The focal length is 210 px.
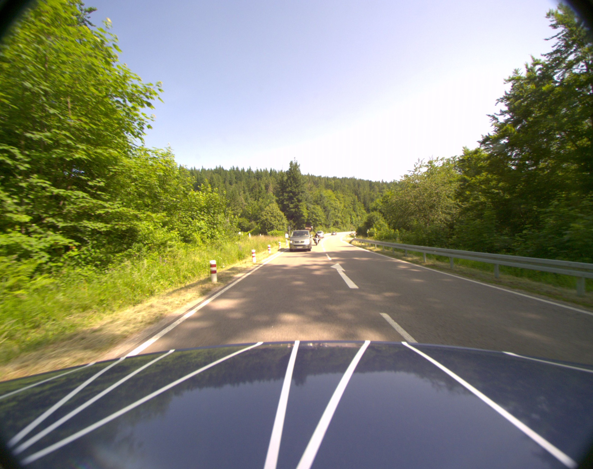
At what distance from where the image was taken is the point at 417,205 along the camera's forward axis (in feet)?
105

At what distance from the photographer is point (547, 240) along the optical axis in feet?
24.8

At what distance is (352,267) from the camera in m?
10.1

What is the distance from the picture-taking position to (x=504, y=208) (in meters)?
19.6

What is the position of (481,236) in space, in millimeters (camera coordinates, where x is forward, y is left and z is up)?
(11299, -9992, 10)

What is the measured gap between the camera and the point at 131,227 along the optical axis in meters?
6.98

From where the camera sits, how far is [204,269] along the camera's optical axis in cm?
981

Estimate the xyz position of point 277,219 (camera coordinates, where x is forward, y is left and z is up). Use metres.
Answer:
(69.30, 6.66, 5.91)

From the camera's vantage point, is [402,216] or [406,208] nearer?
[406,208]

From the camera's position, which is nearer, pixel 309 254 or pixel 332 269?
pixel 332 269

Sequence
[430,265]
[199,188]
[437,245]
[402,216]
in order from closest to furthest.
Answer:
[430,265]
[437,245]
[199,188]
[402,216]

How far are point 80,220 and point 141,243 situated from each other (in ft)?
5.61

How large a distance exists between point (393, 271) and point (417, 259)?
5.93 meters

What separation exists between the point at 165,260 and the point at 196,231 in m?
3.02

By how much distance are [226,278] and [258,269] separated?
99.5 inches

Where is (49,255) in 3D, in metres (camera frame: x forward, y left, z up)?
(4.66, 5.56, -0.43)

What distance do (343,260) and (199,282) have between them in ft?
25.5

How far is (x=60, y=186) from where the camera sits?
5940 millimetres

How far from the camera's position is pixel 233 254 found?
13.8m

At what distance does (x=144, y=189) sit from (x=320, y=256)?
11.1 m

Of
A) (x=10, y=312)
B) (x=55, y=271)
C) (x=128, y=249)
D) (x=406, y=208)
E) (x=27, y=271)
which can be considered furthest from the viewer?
(x=406, y=208)

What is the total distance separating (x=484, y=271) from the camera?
8872mm

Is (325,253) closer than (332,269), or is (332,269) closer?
(332,269)
